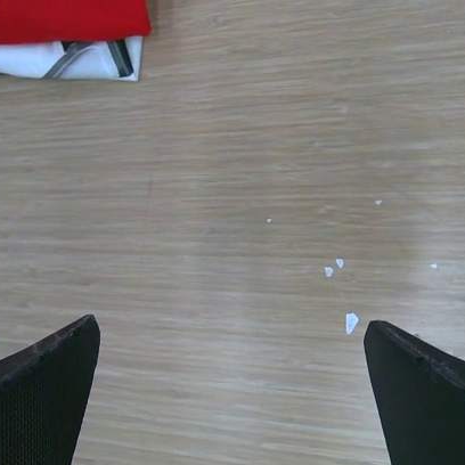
hand lateral shift for the small white scrap @ [352, 319] = Right by 8.3 cm
TCP approach distance the small white scrap @ [352, 319] = 10.5 cm
